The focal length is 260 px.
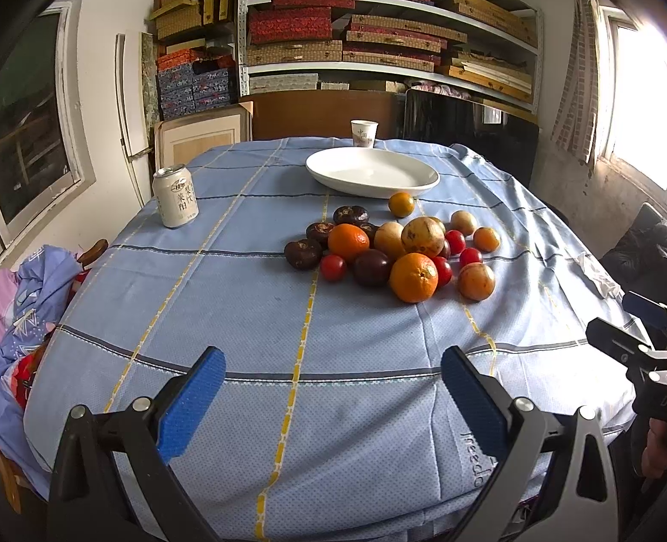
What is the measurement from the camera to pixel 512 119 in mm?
1149

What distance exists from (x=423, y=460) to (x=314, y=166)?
49.2 cm

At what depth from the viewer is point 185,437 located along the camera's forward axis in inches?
2.51

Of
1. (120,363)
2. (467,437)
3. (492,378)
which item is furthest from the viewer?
(120,363)

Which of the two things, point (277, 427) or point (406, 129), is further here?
point (406, 129)

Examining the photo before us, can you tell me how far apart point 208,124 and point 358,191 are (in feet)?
4.352

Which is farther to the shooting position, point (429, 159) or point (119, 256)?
point (429, 159)

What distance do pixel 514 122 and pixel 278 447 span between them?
1.874 meters

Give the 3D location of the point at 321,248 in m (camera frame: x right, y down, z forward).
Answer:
(-0.013, -0.026, 0.307)

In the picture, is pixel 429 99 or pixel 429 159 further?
pixel 429 99

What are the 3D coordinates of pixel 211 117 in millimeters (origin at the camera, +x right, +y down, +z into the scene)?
(-699, -886, 1199)

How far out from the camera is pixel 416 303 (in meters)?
0.246

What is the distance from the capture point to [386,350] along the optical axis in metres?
0.197

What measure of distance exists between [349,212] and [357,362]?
220 millimetres

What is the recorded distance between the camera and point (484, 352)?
6.78 inches

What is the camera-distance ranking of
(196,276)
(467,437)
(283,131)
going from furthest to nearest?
1. (283,131)
2. (196,276)
3. (467,437)

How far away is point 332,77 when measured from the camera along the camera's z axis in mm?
1252

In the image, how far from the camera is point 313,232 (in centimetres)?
31.1

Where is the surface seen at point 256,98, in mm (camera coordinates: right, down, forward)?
(-434, -981, 1215)

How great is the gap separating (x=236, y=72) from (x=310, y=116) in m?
0.547

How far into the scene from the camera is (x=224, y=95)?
4.045 ft

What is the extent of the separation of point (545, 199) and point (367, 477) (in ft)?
6.448

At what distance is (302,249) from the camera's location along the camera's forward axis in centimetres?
28.5
